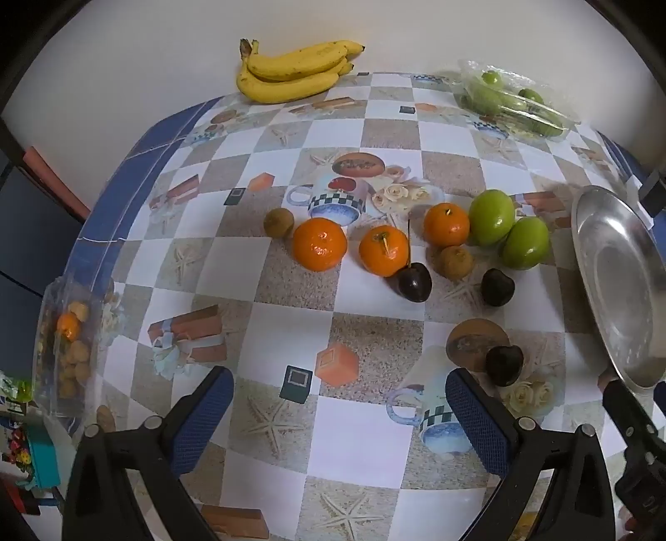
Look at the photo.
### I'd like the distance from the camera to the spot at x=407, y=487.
13.5 cm

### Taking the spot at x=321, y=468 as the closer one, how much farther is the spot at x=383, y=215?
6.5 cm

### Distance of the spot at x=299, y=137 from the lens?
27.1 cm

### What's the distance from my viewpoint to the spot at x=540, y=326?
15.9 cm

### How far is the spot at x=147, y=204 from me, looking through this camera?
28.6 cm

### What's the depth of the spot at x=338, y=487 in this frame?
14.2 cm

